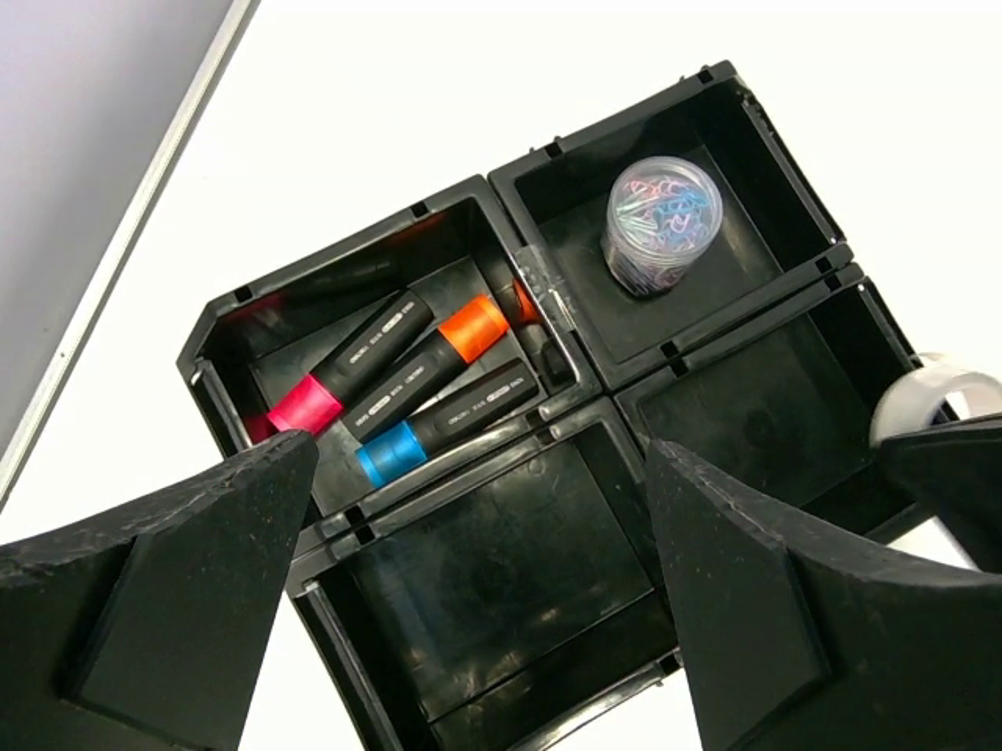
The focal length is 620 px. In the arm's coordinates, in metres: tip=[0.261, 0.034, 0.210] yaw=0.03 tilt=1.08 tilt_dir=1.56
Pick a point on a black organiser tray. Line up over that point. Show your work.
Black organiser tray: at (777, 241)
Going straight down, the gripper lands at: (466, 474)
Gap right in the image ≈ 0.184 m
Gap up in the image ≈ 0.145 m
Image right, in the arm's axes = (cos(yaw), sin(yaw)) = (cos(0.03), sin(0.03)) = (1.000, 0.030)
Image up, in the arm's axes = (-sin(yaw), cos(yaw)) = (-0.030, 1.000)
Move = gap right · image right + gap up · image up = 0.184 · (1.000, 0.030) + 0.145 · (-0.030, 1.000) = (0.180, 0.151) m
New position = tip + move = (0.261, 0.034) + (0.180, 0.151) = (0.441, 0.185) m
Length of the move = √(0.180² + 0.151²) = 0.235 m
Lined up already (within 0.02 m)? 0.235 ≥ 0.02, so no
